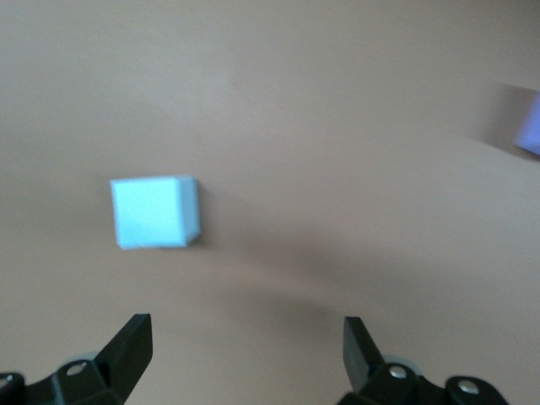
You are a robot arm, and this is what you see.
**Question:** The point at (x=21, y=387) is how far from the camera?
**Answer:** Approximately 103 mm.

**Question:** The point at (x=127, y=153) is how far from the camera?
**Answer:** Approximately 347 mm.

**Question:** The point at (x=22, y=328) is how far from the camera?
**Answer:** Approximately 371 mm.

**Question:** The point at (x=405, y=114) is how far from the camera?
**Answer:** Approximately 340 mm.

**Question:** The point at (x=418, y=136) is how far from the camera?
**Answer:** Approximately 342 mm.

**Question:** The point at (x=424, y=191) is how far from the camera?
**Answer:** Approximately 349 mm.

